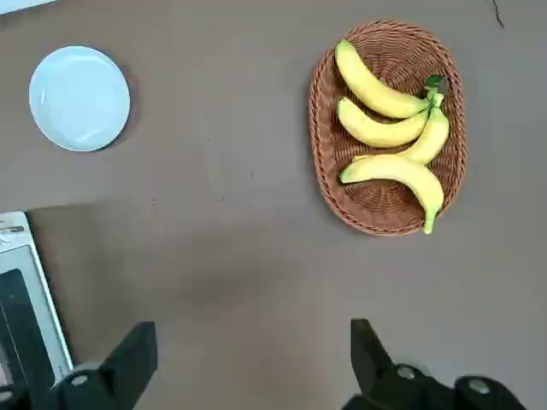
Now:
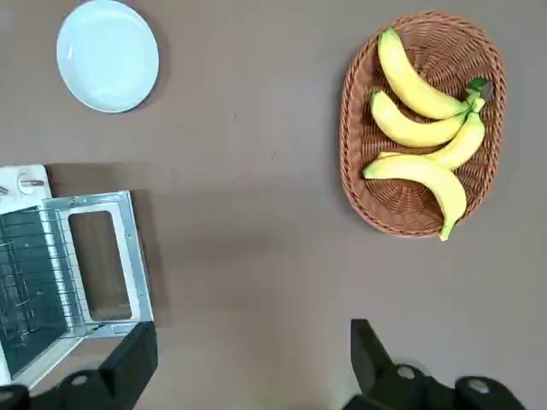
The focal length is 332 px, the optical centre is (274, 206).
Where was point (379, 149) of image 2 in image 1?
[353, 154]
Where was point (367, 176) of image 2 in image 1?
[344, 181]
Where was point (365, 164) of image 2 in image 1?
[341, 170]
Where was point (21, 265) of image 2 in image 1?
[7, 317]
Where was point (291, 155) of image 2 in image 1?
[268, 171]
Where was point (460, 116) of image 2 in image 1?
[423, 112]
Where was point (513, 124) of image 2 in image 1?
[474, 115]
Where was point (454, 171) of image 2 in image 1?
[427, 165]
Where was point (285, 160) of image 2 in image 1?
[263, 176]
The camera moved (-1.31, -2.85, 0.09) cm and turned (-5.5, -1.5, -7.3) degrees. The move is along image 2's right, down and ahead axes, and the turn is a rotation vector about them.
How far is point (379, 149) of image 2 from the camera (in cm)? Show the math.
Same point in image 1: (353, 154)
Lens distortion: small
Without the rotation = (353, 154) rotated by (5.5, 1.5, 7.3) degrees = (372, 132)
Parallax in y = 132 − 149 = -17 px
Pixels from centre = 132 − 206 = -74 px
Depth = (focal length × move down − pixels from centre × move ahead) / parallax = (332 × (-2.85) − (-74) × 0.09) / (-17) = (-946.2 − (-6.66)) / (-17) = -939.54 / (-17) = 55.3 cm
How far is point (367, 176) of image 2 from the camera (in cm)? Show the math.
Same point in image 1: (344, 181)
Lens distortion: small
Without the rotation = (344, 181) rotated by (5.5, 1.5, 7.3) degrees = (359, 158)
Parallax in y = 158 − 176 = -18 px
Pixels from centre = 158 − 206 = -48 px
Depth = (focal length × move down − pixels from centre × move ahead) / parallax = (332 × (-2.85) − (-48) × 0.09) / (-18) = (-946.2 − (-4.32)) / (-18) = -941.88 / (-18) = 52.3 cm
